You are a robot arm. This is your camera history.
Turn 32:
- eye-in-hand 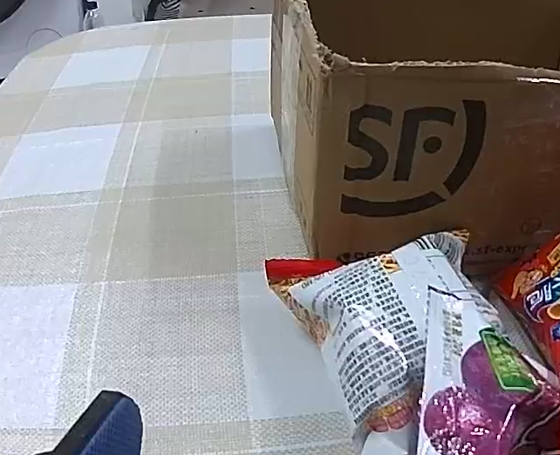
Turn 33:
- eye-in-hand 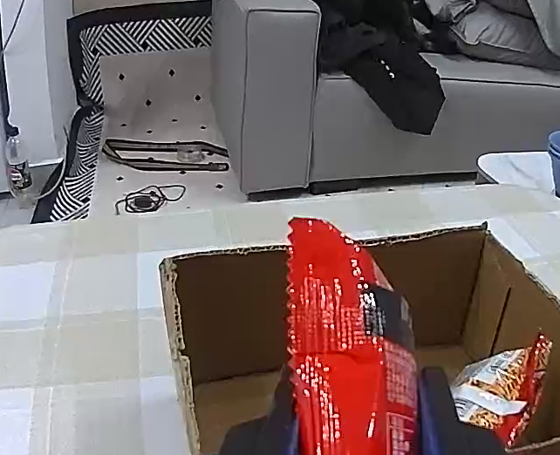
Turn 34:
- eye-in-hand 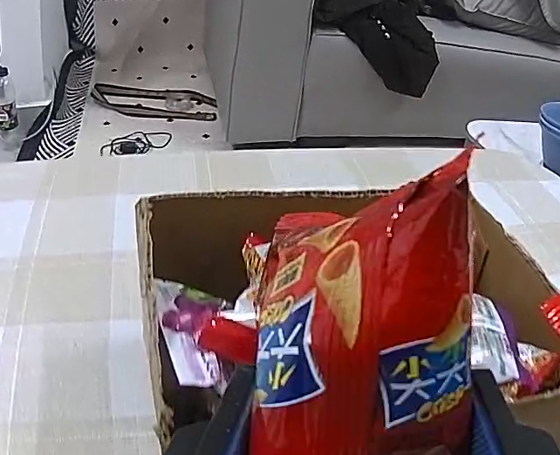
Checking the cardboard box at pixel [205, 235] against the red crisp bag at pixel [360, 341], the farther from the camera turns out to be the cardboard box.
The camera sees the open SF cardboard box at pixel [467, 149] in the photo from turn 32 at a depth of 256 millimeters.
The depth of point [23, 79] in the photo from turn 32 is 593 millimeters.
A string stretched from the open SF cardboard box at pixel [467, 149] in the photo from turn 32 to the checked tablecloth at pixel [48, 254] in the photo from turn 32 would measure 275 millimeters.
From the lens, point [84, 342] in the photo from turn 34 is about 454 millimeters away.
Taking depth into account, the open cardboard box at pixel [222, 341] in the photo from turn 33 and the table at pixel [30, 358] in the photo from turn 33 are 215 millimeters apart.
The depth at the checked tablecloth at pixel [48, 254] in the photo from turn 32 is 350 millimeters.
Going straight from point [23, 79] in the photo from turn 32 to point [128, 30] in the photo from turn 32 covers 178 millimeters.
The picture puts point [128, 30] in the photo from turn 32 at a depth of 707 millimeters.
